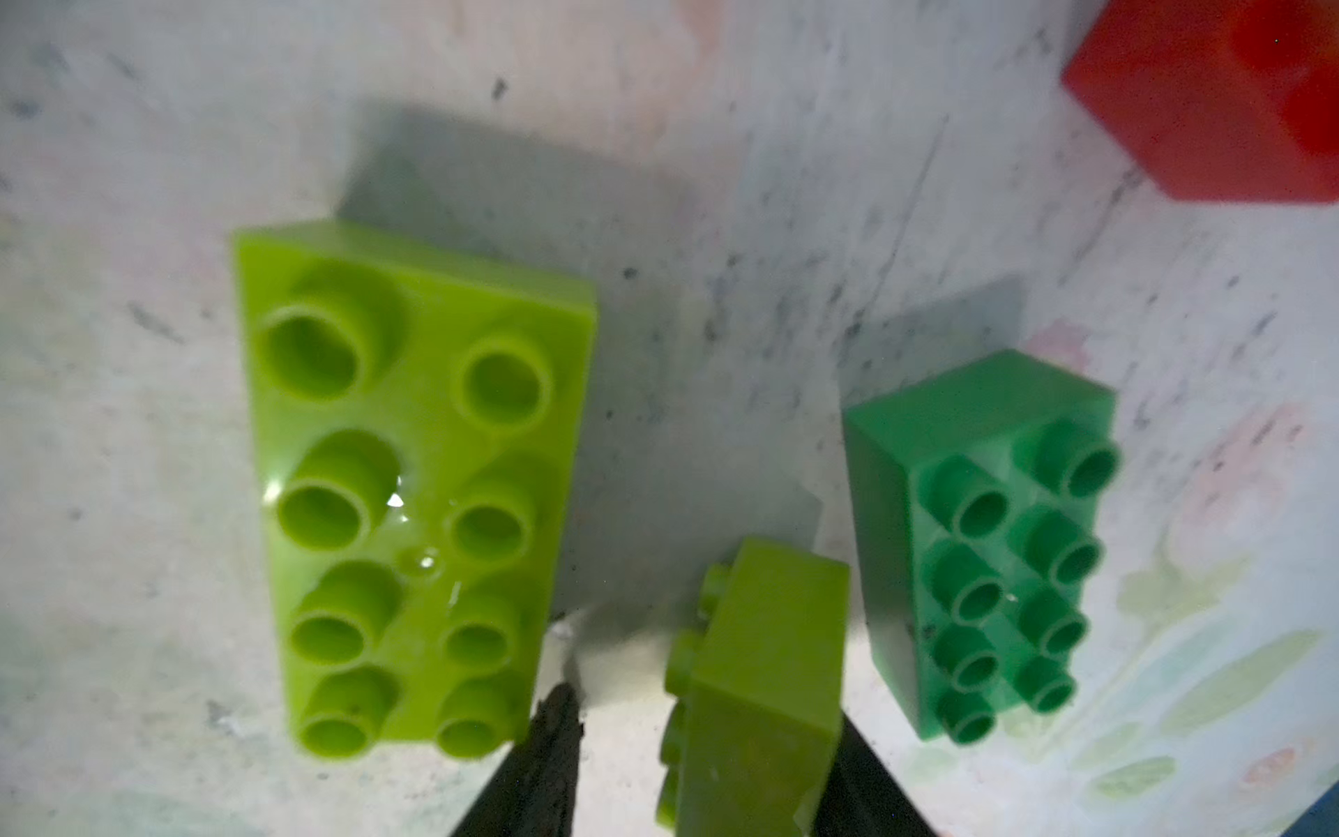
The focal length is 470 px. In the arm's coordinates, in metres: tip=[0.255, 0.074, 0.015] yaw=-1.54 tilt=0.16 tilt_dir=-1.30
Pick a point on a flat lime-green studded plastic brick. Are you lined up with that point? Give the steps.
Flat lime-green studded plastic brick: pixel (414, 485)
Spot straight below the gripper: (674, 676)
Error right in the image ≈ -0.033 m
Error up in the image ≈ 0.058 m
Image right, in the arm's axes = (cos(yaw), sin(yaw)) = (cos(-1.54), sin(-1.54)) = (0.031, -1.000)
Image up, in the arm's axes = (-sin(yaw), cos(yaw)) = (1.000, 0.031)
Move = error right × image right + error up × image up = -0.033 × (0.031, -1.000) + 0.058 × (1.000, 0.031) = (0.057, 0.035) m
Goal = tip + move = (0.255, 0.074) + (0.057, 0.035) = (0.312, 0.109) m
Distance to move = √(0.057² + 0.035²) = 0.067 m
Lined up (within 0.02 m)? 0.067 ≥ 0.02, so no
